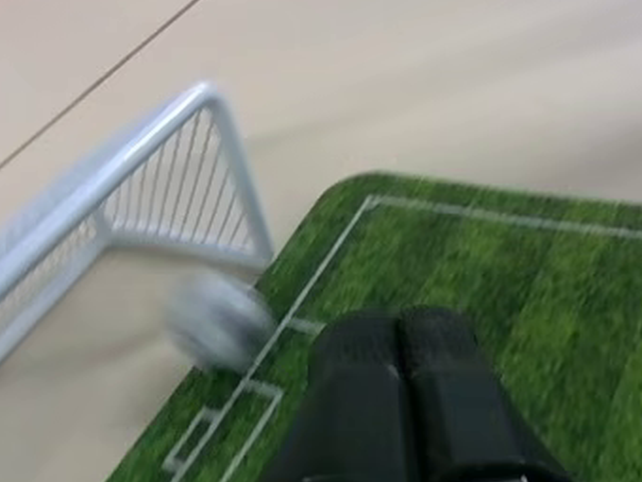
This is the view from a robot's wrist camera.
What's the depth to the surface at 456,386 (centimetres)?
7.5 centimetres

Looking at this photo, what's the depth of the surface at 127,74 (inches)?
14.1 inches

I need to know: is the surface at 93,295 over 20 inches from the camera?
no

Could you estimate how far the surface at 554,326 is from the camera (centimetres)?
15.8 centimetres

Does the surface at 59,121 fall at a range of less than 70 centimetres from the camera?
yes

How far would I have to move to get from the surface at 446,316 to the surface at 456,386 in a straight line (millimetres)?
18 millimetres

